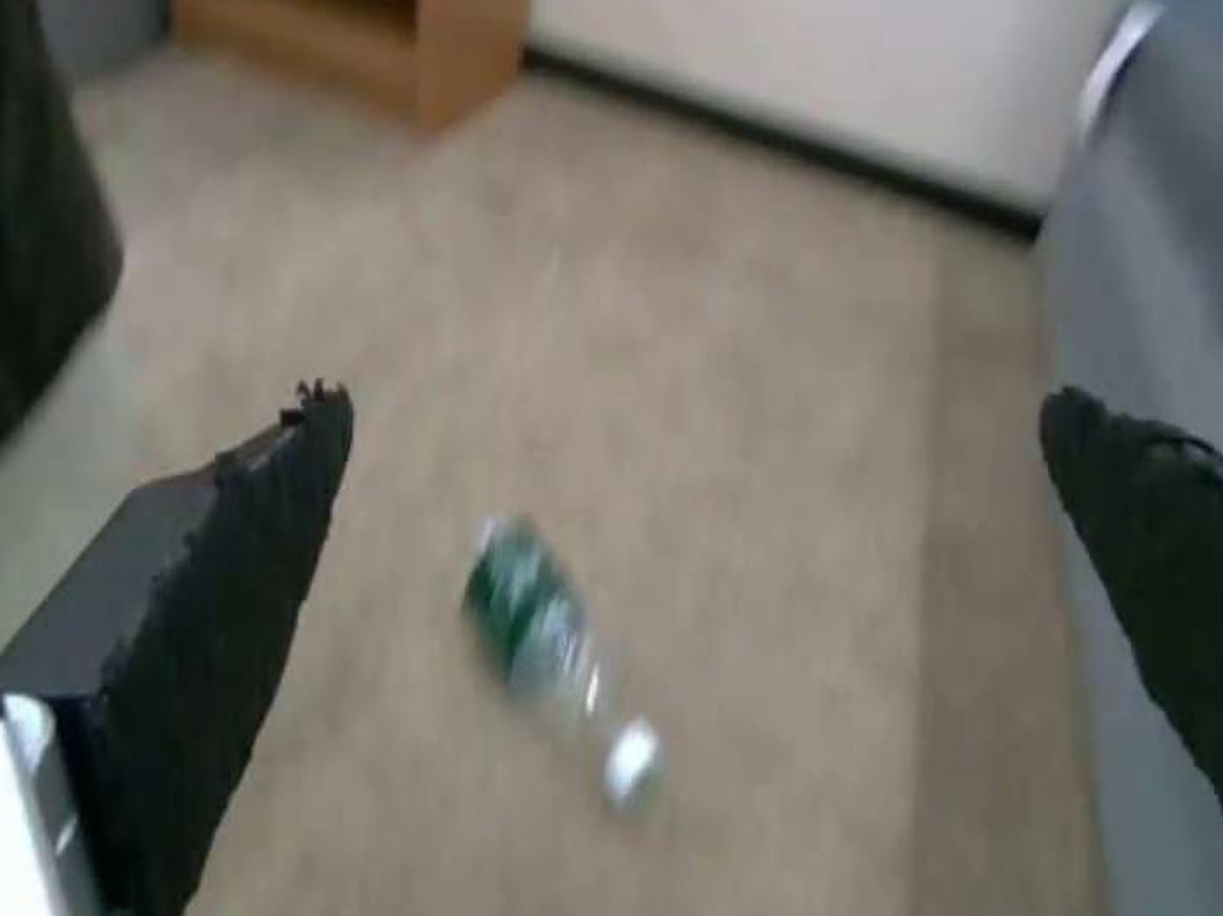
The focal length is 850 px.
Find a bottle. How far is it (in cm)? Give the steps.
Pixel: (557, 656)
Edges: (511, 693), (594, 646)
Size in pixels = √((594 - 511)² + (693 - 646)²) = 95 px
Real size ≈ 5.8 cm
Depth = focal length · real size / size in pixels = 850 · 5.8 / 95 = 51.9 cm
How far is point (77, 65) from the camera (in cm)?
105.9
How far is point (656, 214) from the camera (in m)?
1.100
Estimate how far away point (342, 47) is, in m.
1.125
